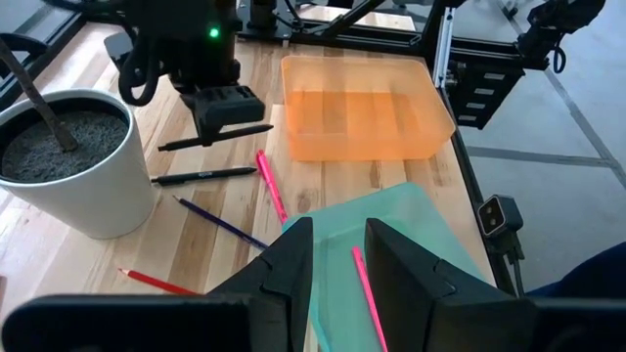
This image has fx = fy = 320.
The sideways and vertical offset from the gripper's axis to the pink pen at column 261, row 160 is 0.091 metres to the left and 0.081 metres down.
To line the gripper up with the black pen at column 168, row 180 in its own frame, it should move 0.216 metres to the left and 0.097 metres down.
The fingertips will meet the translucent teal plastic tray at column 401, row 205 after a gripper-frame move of 0.106 metres to the right, 0.126 metres down and 0.295 metres forward.
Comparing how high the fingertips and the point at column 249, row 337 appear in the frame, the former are higher.
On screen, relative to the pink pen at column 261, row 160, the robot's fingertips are lower.
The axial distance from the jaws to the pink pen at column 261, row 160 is 0.357 metres.
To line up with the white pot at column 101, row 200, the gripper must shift left.
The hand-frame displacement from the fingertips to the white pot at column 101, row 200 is 0.227 metres to the left, 0.074 metres down and 0.194 metres forward.
